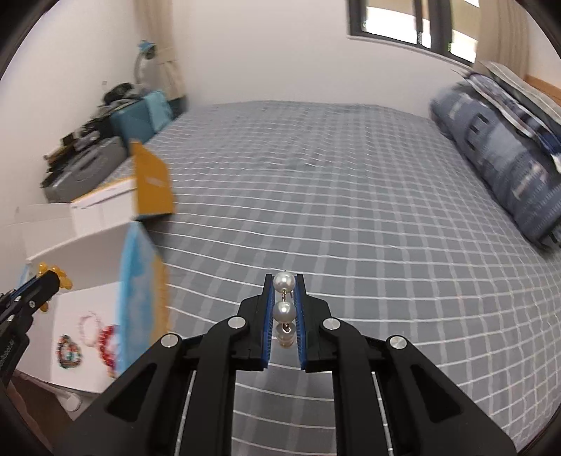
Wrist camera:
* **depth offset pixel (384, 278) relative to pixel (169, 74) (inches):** -21
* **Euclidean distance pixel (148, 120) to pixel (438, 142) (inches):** 56
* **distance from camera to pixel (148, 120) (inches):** 34
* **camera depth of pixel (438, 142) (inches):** 28
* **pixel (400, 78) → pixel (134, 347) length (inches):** 51
